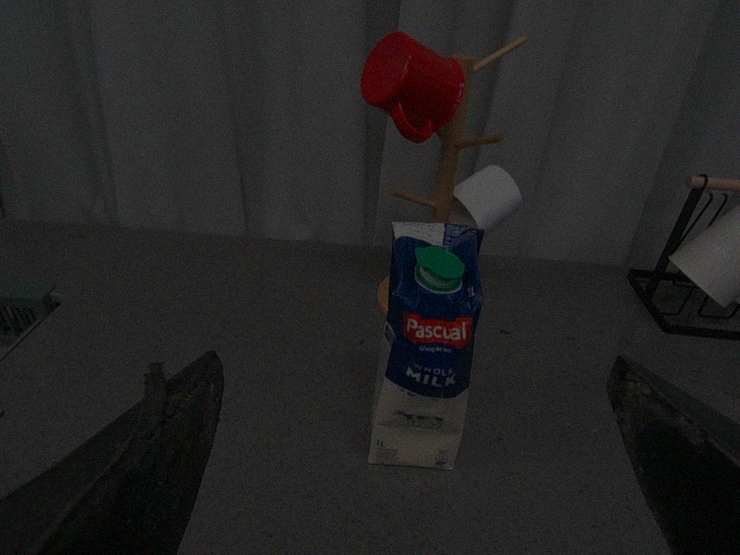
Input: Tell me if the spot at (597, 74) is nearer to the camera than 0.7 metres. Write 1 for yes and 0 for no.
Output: 1
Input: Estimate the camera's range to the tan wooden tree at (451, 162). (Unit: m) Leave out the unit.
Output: 0.483
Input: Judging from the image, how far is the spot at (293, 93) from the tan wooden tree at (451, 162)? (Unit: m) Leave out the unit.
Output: 0.253
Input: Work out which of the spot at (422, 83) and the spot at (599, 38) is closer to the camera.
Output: spot at (422, 83)
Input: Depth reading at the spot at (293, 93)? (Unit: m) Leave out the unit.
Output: 0.603
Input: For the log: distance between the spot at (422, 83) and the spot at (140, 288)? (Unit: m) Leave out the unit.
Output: 0.427
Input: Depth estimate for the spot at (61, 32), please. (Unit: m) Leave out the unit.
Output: 0.592
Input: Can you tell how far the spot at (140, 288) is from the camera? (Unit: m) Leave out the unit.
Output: 0.587
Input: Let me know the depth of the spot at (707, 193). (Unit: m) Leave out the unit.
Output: 0.562
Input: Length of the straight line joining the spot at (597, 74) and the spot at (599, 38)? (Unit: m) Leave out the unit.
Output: 0.040
